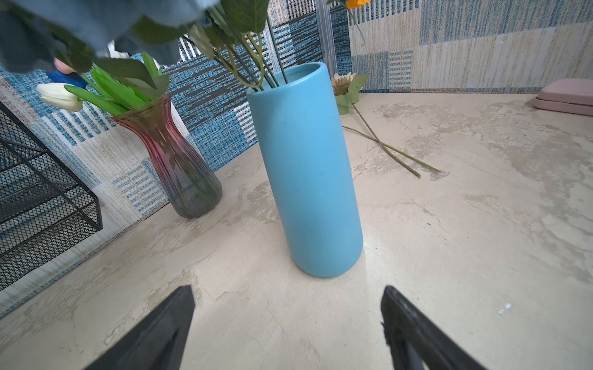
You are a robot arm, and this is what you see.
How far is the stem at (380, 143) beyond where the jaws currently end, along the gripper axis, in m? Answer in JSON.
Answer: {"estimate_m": 0.364}
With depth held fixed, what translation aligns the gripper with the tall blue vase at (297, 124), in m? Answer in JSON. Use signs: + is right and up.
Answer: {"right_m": 0.012, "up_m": 0.051}
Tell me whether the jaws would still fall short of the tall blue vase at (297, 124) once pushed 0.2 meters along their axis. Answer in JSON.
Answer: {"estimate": false}
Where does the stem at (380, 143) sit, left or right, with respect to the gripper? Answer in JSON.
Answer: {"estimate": "right"}
